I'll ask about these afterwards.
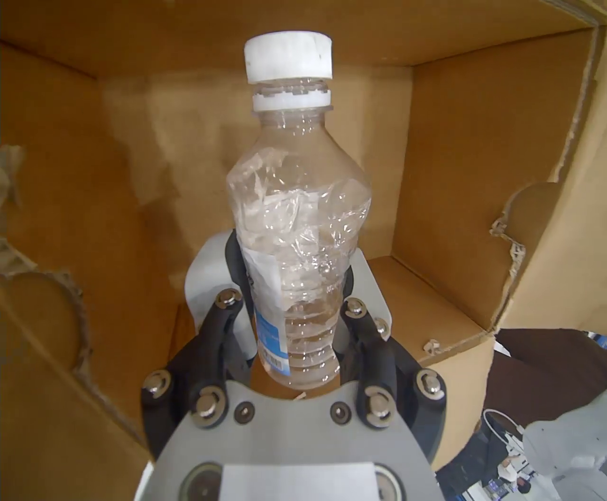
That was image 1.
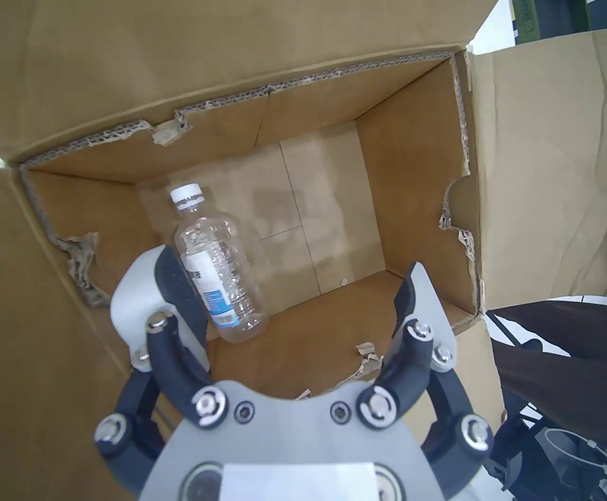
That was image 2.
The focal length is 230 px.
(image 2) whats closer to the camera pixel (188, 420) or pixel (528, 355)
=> Pixel (188, 420).
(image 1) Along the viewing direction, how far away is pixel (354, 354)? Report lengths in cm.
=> 7.9 cm.
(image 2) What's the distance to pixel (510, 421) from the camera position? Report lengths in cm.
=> 104.5 cm.
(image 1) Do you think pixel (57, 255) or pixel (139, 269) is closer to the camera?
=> Pixel (57, 255).
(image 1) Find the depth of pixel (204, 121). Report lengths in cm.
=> 19.4 cm.
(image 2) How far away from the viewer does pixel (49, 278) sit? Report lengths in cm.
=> 11.0 cm.
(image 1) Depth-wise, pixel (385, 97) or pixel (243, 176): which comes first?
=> Pixel (243, 176).
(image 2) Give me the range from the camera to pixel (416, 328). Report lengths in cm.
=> 8.4 cm.
